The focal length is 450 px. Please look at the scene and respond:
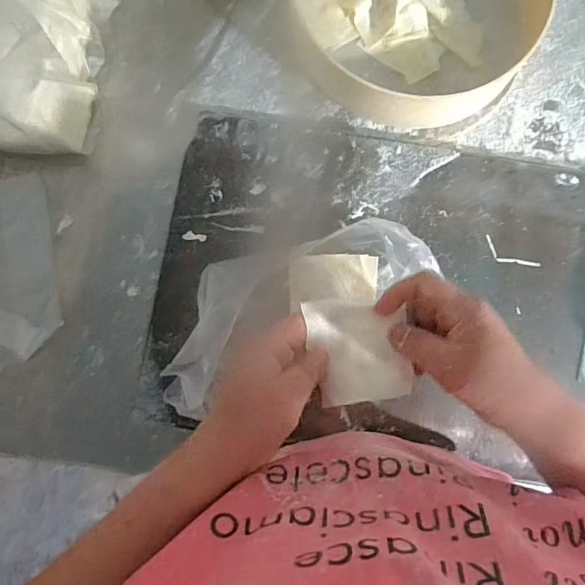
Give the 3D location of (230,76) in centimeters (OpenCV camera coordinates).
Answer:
(-7.3, -26.8, 56.4)

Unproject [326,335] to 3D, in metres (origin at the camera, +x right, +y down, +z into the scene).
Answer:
(0.028, 0.032, 0.337)

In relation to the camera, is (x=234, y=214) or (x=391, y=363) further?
(x=234, y=214)

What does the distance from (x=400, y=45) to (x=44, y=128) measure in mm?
413

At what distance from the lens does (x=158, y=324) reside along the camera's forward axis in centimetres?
52.9

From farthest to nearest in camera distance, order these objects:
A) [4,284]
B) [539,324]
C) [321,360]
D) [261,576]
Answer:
[4,284]
[539,324]
[321,360]
[261,576]

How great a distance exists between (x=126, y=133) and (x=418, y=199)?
0.36 meters

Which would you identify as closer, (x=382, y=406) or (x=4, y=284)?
(x=382, y=406)

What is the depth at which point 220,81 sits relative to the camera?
1.848 feet

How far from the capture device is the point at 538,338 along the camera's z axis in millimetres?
490

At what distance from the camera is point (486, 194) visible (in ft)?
1.68

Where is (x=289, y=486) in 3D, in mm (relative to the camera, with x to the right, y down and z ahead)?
(0, 123, 298)

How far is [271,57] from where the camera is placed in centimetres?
56.7

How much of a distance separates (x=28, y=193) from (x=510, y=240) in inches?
22.50

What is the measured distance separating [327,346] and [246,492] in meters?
0.11

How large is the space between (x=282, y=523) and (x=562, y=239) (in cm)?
44.3

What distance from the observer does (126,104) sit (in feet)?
1.87

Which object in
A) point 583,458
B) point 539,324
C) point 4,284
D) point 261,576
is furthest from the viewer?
point 4,284

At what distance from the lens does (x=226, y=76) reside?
564 millimetres

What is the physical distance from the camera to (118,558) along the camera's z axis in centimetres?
28.2

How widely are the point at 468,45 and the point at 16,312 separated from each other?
62.3 centimetres

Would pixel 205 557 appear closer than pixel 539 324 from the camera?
Yes

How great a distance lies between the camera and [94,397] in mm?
547
